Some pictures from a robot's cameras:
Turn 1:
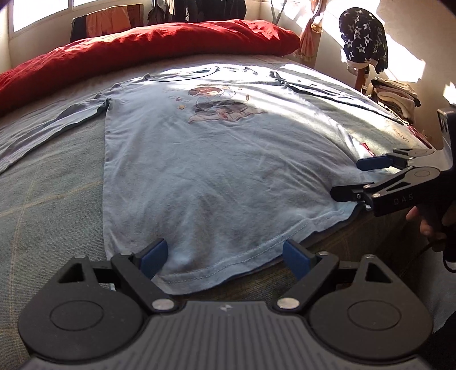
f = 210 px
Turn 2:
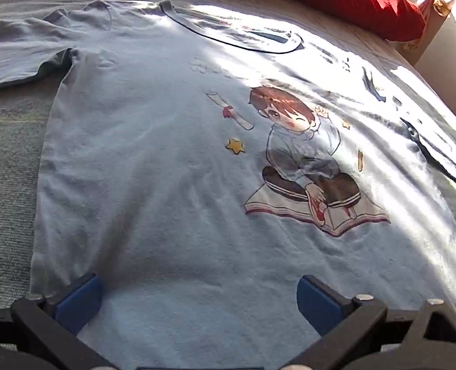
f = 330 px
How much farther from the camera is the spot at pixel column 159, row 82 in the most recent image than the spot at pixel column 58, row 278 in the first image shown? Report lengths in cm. 18.6
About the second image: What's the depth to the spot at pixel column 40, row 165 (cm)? 16.1
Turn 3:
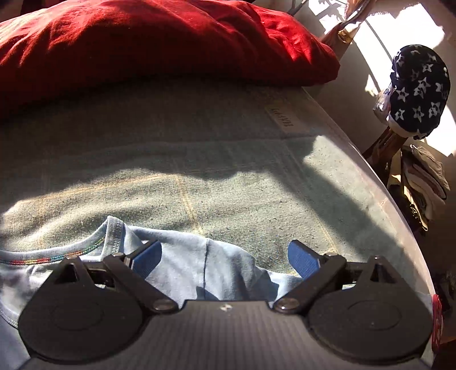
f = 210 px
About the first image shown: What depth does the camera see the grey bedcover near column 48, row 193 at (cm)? 18.1
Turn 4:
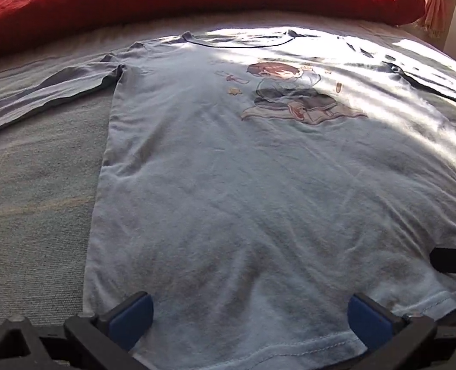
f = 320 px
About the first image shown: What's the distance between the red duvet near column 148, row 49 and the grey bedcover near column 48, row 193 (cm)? 65.4
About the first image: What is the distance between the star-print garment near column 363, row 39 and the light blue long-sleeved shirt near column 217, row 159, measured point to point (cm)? 116.9
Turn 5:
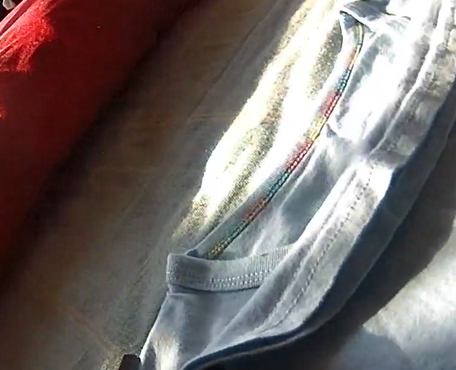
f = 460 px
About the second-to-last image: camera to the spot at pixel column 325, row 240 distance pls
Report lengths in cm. 18.4
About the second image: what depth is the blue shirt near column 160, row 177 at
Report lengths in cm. 18.7
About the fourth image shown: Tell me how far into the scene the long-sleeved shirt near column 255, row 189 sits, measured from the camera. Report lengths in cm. 21.5
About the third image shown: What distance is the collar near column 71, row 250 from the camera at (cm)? 14.5
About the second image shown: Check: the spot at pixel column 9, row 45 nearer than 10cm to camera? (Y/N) N
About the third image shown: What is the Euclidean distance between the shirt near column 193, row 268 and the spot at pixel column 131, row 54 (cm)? 31.2
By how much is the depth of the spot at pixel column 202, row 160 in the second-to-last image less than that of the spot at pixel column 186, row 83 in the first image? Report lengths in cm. 19.0
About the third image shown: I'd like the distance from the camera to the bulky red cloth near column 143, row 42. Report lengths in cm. 24.9
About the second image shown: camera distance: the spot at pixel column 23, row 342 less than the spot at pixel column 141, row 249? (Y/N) Y
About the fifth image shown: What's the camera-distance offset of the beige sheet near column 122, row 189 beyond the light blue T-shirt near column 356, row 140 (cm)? 13.9
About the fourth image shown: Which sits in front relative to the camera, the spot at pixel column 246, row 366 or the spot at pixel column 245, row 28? spot at pixel column 246, row 366
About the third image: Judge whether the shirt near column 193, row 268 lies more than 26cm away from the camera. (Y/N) N
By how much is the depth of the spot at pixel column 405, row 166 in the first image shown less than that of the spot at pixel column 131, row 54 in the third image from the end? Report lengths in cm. 5.7
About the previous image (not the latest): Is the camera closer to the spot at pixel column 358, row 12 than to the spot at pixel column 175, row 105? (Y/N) N
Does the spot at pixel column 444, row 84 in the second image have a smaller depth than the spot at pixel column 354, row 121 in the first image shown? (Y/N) N
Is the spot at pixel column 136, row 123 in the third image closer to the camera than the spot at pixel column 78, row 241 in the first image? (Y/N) N
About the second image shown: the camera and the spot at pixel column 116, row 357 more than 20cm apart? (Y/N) N
